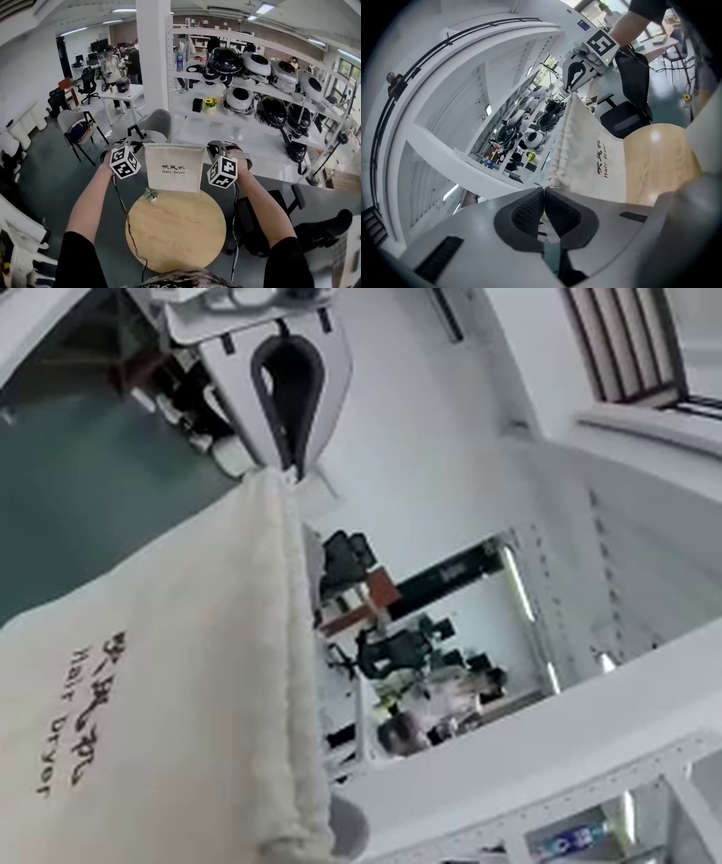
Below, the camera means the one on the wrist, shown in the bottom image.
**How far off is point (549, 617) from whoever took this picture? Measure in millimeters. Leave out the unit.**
5344

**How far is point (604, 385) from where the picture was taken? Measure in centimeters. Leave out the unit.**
288.3

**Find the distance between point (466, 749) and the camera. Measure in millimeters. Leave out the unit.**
1025

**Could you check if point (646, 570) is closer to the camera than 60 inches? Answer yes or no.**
no

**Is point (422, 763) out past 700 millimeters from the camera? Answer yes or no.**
yes

